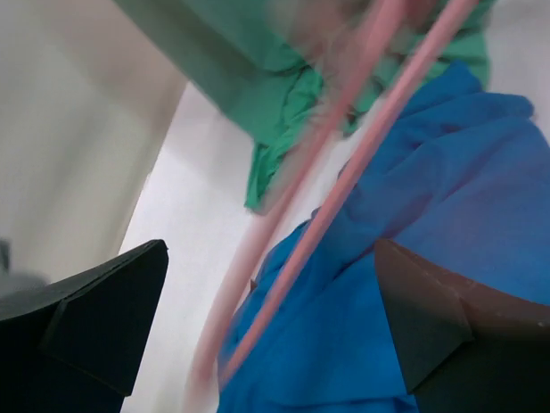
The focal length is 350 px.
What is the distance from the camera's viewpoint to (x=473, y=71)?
1.162 ft

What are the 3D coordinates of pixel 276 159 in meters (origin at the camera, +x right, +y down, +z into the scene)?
(0.002, -0.061, 0.451)

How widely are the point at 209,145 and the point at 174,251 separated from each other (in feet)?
0.588

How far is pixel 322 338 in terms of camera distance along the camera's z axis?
12.20 inches

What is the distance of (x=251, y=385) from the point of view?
32.7 centimetres

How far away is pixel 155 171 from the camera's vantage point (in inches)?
25.28

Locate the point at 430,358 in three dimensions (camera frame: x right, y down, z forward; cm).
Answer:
(4.2, 4.1, 9.3)

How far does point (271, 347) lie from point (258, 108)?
0.339 meters

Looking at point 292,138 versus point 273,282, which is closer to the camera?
point 273,282

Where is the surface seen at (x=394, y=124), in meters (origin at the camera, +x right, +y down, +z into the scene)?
(0.122, -0.083, 0.353)

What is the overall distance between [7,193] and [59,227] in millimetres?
88

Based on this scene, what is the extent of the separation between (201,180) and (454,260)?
39.0cm

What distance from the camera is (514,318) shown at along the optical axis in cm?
6.3

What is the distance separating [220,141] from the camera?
0.564 m

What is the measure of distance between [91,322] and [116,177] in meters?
0.601

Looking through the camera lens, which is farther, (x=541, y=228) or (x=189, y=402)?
(x=189, y=402)

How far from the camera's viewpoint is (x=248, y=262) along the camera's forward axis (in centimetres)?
43.8

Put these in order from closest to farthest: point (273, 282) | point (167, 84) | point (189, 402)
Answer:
point (273, 282) < point (189, 402) < point (167, 84)

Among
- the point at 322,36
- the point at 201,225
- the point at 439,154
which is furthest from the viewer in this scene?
the point at 201,225

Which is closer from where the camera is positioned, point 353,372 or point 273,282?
point 353,372

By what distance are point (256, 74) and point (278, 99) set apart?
75 millimetres

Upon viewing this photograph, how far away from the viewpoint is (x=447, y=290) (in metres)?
0.087

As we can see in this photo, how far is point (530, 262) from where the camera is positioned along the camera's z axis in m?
0.259
